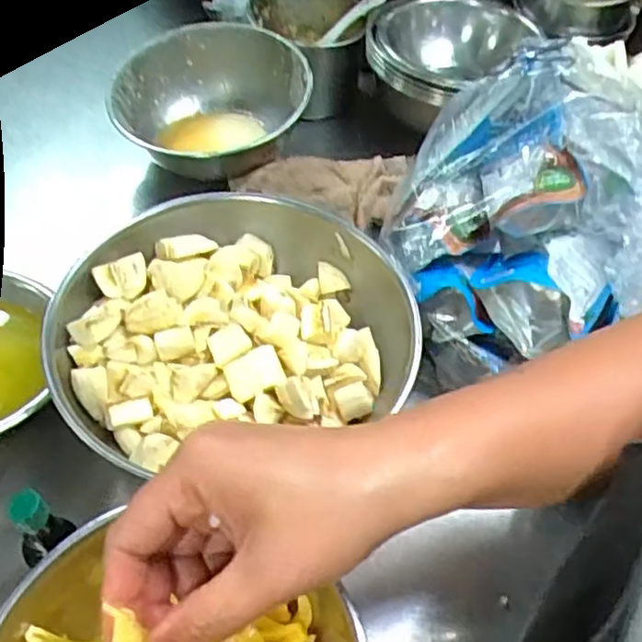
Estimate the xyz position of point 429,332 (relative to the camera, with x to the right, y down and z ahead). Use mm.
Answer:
(73, 8, 442)

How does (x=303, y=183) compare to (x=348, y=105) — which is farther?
(x=348, y=105)

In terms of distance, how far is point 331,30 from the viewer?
67.8cm

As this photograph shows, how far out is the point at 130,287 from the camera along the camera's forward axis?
1.399 ft

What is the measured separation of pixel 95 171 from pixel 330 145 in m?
0.246

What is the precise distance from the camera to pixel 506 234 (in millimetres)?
430

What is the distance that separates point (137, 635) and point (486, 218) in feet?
1.020

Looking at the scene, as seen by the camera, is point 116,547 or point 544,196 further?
point 544,196

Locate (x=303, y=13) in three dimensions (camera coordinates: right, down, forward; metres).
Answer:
(-0.019, -0.319, 0.684)

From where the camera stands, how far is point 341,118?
0.673 m

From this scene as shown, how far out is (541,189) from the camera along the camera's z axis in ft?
1.374

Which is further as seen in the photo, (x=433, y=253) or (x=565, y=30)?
(x=565, y=30)

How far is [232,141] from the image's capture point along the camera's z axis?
0.623m

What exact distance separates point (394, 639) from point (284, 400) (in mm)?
147

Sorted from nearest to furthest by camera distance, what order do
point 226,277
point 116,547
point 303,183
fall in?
point 116,547 → point 226,277 → point 303,183

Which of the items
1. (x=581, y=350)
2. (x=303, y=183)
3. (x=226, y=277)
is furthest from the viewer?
(x=303, y=183)

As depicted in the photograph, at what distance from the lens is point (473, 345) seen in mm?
428

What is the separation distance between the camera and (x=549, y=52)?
42.6 cm

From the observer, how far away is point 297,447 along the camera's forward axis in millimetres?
256

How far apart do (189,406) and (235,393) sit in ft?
0.091

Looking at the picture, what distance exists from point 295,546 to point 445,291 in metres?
0.231

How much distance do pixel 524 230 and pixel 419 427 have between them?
8.05 inches

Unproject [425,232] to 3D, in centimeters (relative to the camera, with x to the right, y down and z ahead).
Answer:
(7.0, -5.9, 44.1)
